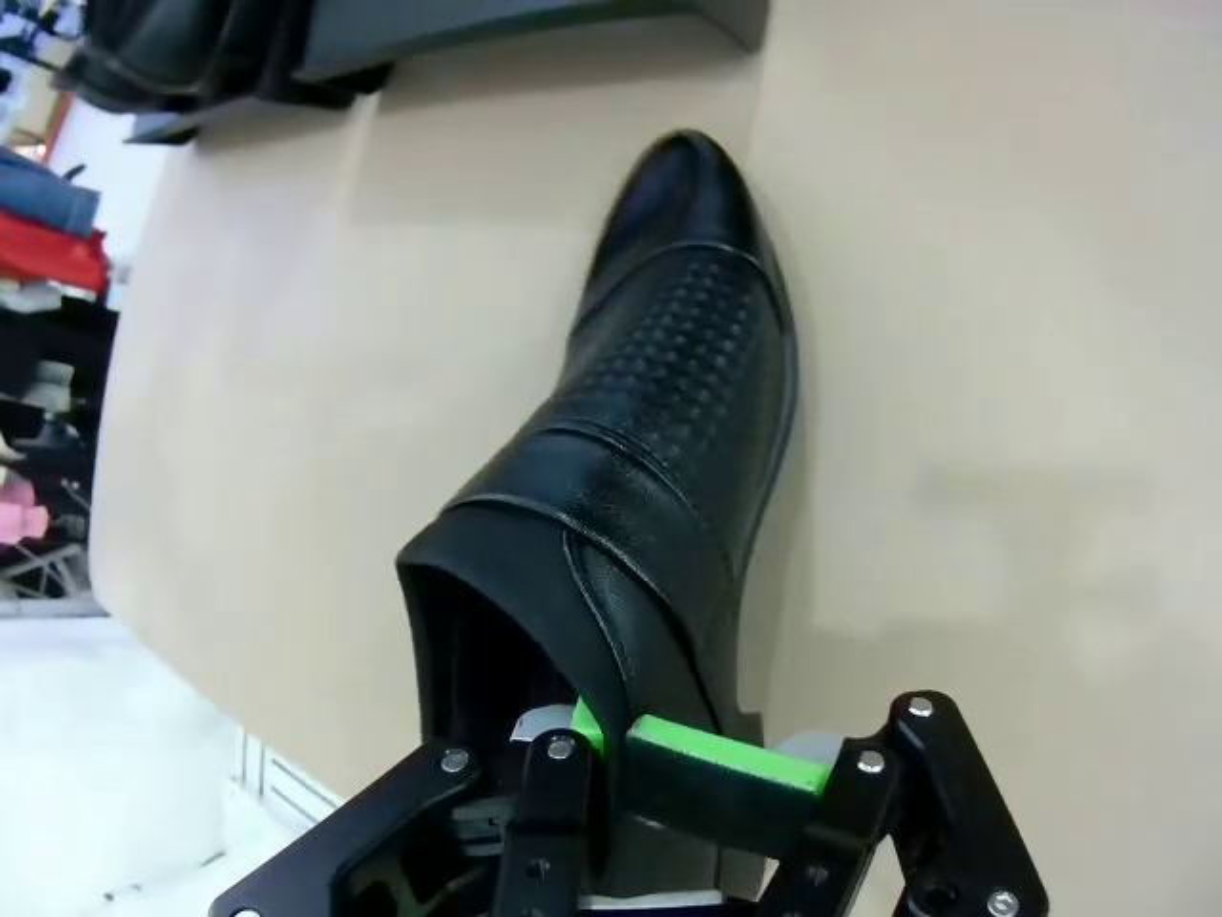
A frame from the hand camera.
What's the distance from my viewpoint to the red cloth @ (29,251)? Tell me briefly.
It's roughly 912 mm from the lens.
